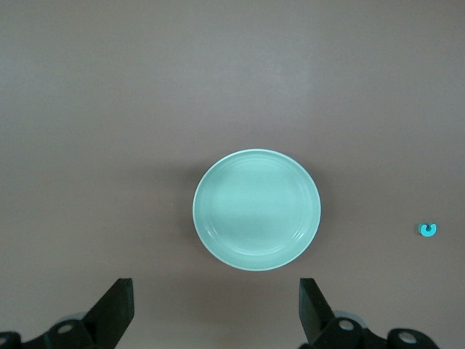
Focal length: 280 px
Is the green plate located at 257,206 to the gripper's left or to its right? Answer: right
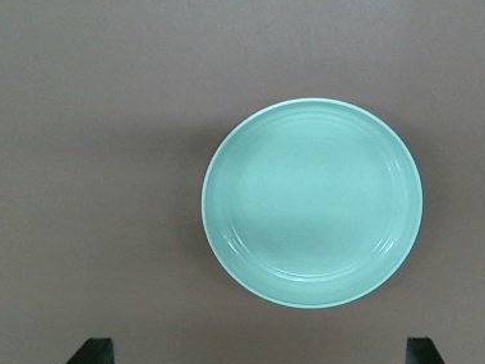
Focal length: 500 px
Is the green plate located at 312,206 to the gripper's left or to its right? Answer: right
